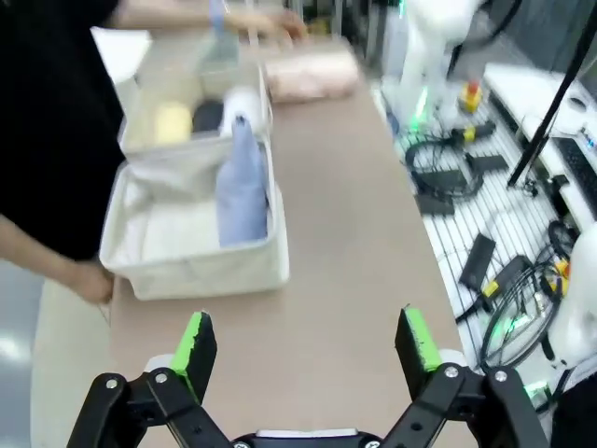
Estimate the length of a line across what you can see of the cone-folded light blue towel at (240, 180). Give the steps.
True size ≈ 8.0 cm
Endpoints: (217, 182), (265, 179)
Size in the image = √((265 - 217)² + (182 - 179)²) = 48 px
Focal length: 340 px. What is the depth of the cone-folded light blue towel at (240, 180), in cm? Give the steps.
Distance = focal length · true size / size in the image = 340 · 8.0 / 48 = 56.7 cm
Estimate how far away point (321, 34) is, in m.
2.347
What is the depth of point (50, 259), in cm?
53.2
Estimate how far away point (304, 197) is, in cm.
65.7
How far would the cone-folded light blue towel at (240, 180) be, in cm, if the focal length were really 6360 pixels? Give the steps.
Distance = focal length · true size / size in the image = 6360 · 8.0 / 48 = 1060.0 cm
